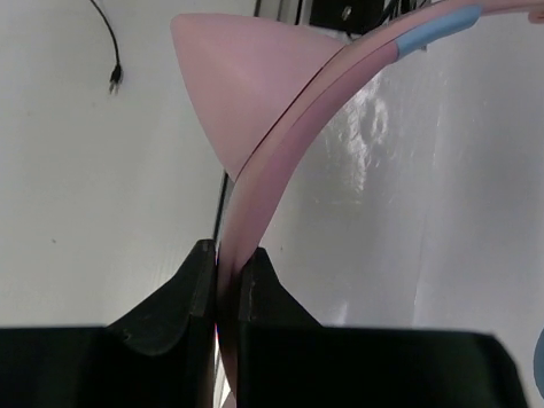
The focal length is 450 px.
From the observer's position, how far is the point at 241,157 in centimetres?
12.6

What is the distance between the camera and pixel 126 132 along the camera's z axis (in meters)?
0.429

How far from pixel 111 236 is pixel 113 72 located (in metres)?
0.162

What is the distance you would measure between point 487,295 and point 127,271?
33.4 centimetres

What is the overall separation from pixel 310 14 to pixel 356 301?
0.932 feet

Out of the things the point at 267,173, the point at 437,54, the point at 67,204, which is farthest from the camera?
the point at 437,54

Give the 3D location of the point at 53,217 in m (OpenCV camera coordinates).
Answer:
(-0.205, 0.013, 0.413)

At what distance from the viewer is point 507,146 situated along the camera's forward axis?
44.7 centimetres

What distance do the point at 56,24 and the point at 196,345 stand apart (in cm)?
46.8

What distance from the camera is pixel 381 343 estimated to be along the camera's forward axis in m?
0.034

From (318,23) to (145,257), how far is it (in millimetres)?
282

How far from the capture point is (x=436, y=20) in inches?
4.49

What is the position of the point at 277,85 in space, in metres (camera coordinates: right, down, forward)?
(0.001, -0.030, 0.116)

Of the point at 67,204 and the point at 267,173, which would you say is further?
the point at 67,204

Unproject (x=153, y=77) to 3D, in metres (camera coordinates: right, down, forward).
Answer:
(-0.117, -0.125, 0.438)

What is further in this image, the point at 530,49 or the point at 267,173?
the point at 530,49

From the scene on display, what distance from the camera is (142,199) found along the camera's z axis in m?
0.421

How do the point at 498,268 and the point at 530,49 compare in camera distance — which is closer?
the point at 498,268

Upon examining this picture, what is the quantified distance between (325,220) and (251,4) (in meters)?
0.232

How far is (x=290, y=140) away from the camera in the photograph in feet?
0.381

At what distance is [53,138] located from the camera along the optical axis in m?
0.423

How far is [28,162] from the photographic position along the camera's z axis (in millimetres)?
419

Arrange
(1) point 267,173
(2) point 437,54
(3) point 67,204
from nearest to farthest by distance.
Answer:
(1) point 267,173, (3) point 67,204, (2) point 437,54
